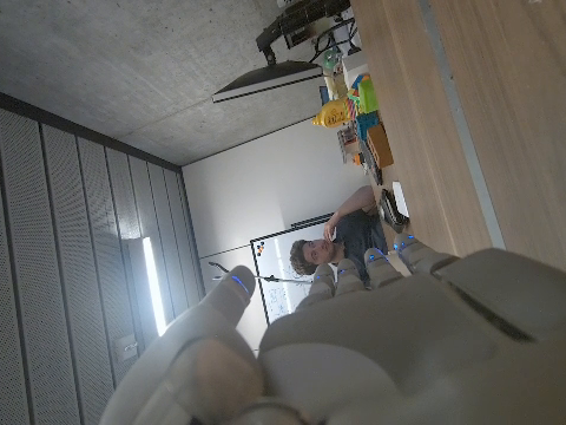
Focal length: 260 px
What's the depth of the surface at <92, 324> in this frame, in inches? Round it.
54 in.
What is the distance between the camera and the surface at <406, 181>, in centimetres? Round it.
45 cm.
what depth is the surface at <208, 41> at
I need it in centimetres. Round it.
131 cm.
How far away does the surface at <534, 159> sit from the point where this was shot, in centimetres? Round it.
16 cm.
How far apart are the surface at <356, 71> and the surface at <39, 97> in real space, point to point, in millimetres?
1594 mm.
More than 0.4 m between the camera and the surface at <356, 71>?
Yes.
